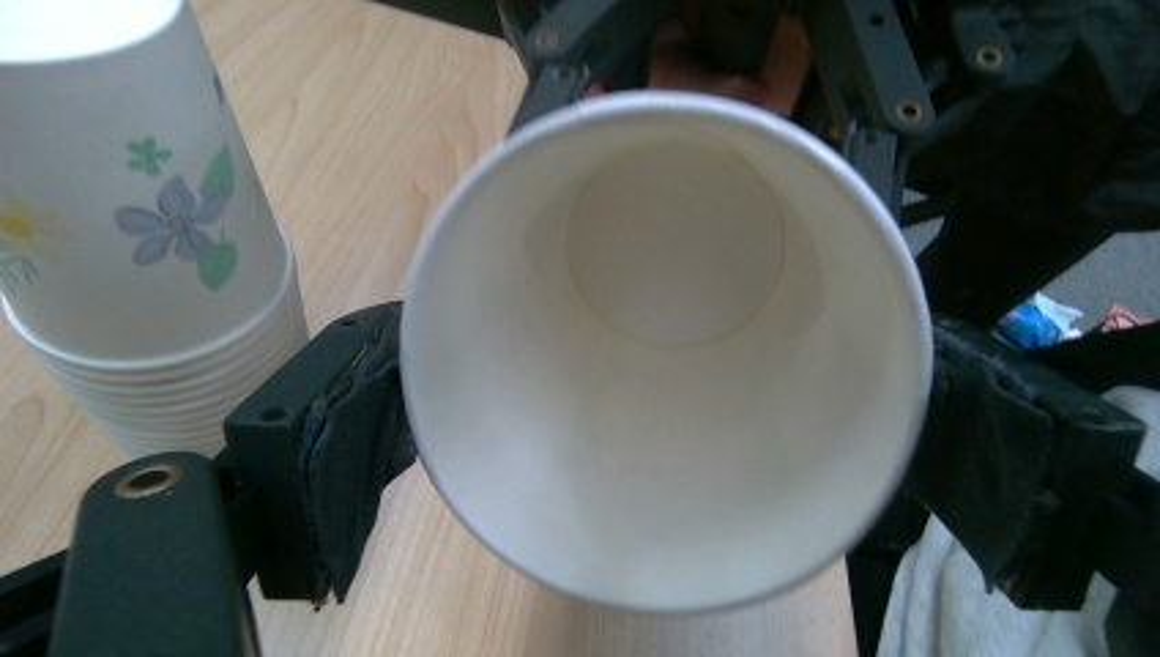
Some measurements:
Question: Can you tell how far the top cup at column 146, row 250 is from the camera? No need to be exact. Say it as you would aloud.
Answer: Five inches.

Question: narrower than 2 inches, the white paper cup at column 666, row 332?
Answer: Nope.

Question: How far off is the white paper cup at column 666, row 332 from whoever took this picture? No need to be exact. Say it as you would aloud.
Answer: Six inches.

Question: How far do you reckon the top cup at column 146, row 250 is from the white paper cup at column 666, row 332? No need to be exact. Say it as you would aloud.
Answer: Five inches.

